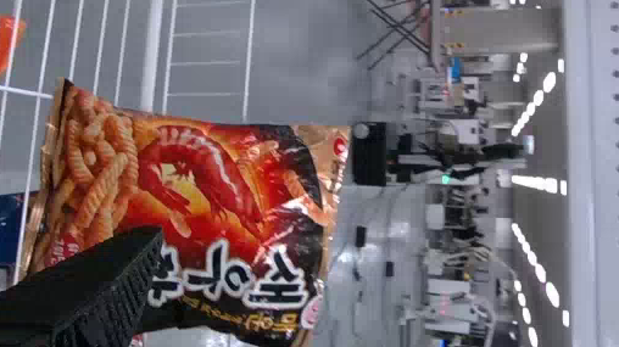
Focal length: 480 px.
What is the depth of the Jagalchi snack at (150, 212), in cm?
32.3
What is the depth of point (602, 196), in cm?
31.5
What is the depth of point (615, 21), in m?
0.329
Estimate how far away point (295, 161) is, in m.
0.339
